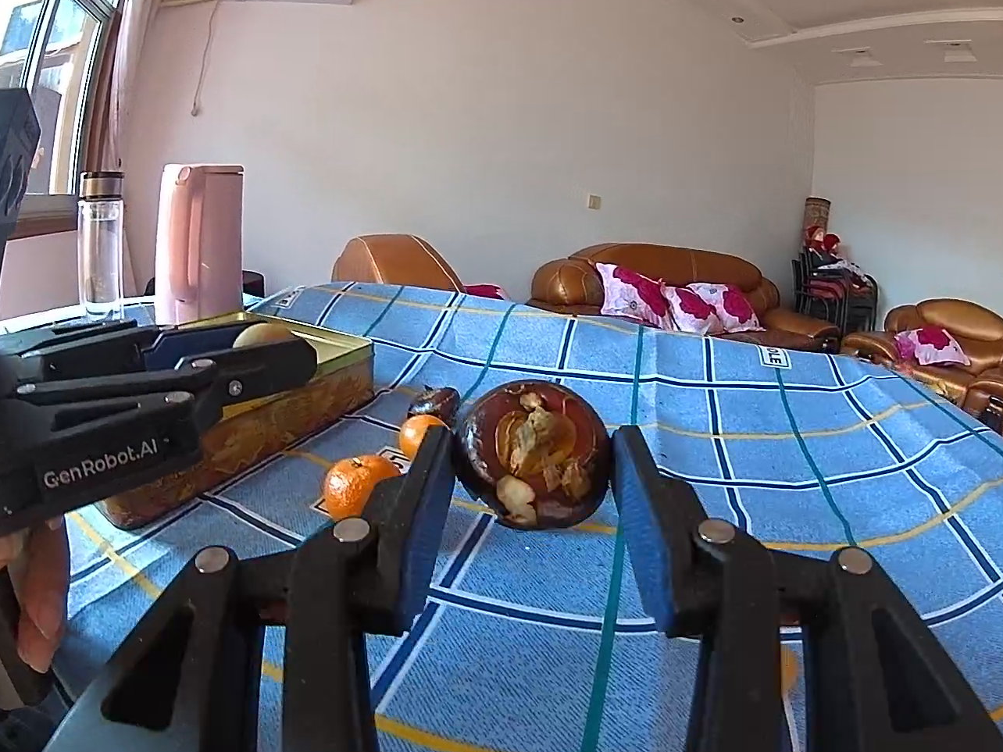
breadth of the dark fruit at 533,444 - 3.7 centimeters
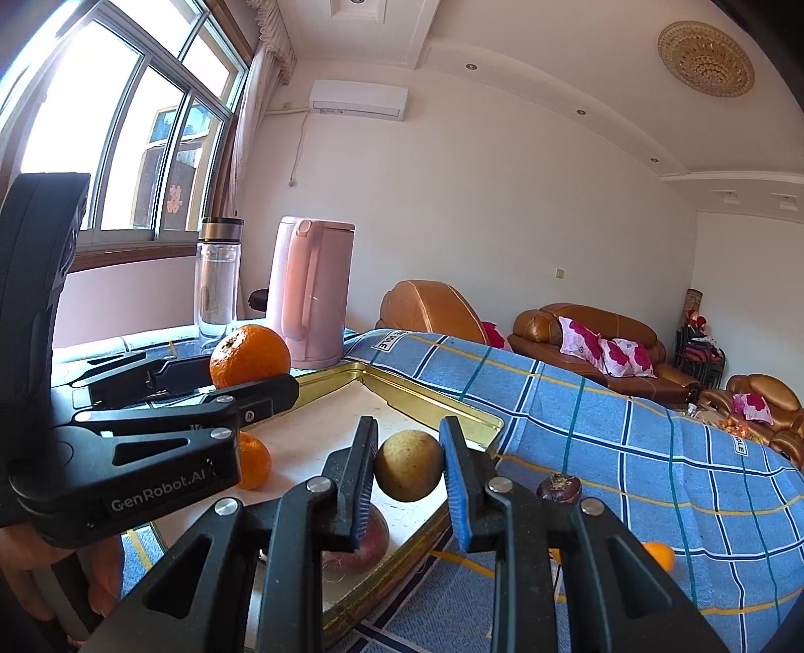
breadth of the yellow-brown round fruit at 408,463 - 2.3 centimeters
